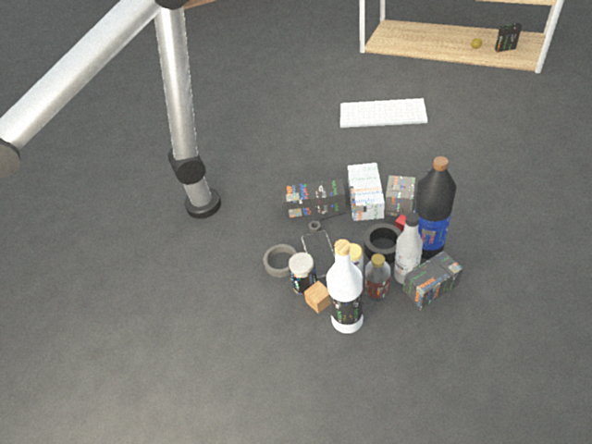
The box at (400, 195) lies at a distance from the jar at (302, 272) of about 0.38m.
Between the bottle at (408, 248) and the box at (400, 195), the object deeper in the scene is the box.
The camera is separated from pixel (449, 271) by 1.07m.
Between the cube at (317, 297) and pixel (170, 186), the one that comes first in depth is the cube at (317, 297).
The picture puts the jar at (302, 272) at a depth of 1.08m.
